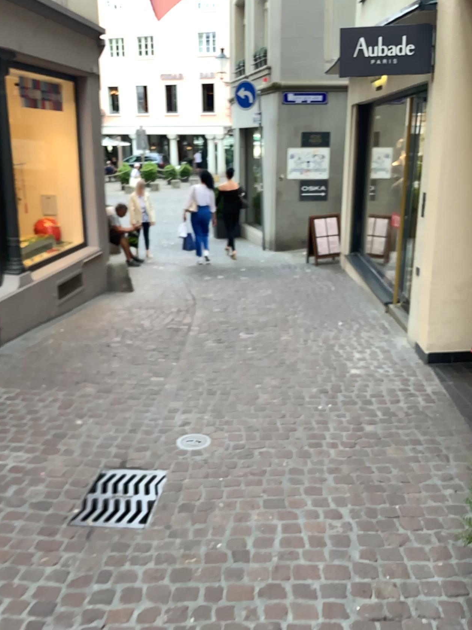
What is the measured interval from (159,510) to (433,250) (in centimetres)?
297

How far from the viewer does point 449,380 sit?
4572mm

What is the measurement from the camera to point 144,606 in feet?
7.38

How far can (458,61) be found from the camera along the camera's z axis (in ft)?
14.3

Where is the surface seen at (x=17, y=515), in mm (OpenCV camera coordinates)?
(-1023, 942, 2872)

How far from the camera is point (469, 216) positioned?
4621 mm

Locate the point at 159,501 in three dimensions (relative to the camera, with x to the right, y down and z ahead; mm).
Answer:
(-380, 922, 3009)

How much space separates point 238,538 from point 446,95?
11.4 ft

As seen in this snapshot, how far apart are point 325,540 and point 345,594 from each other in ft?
1.14

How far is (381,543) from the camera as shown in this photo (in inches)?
101

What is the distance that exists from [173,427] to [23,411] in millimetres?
1027

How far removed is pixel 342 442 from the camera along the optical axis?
3558mm

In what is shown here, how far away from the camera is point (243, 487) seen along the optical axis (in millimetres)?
3093

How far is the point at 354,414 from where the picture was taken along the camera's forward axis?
3958mm

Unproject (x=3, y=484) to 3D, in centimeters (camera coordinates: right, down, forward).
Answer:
(-119, 87, 313)

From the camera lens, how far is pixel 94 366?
16.3 ft

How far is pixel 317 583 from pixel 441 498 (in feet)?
2.95
